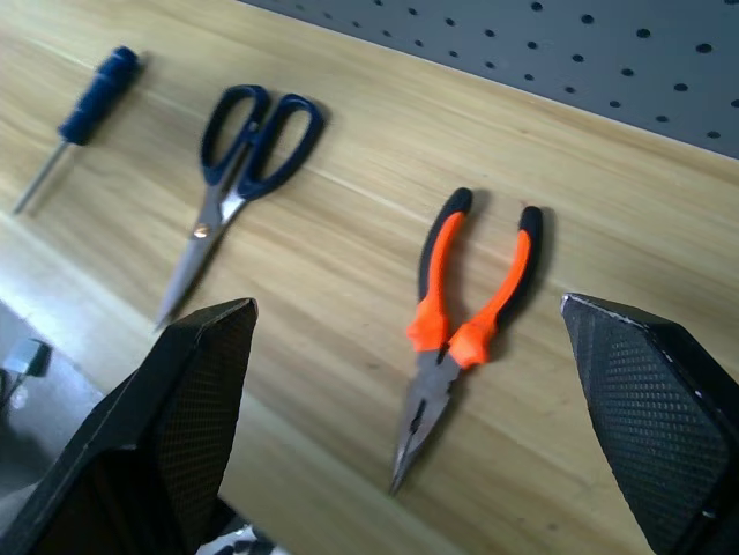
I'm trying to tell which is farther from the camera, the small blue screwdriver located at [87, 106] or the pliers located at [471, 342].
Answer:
small blue screwdriver
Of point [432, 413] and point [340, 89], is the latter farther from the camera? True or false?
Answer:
true
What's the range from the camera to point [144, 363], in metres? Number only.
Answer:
0.069
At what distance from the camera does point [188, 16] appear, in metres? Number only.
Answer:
0.360
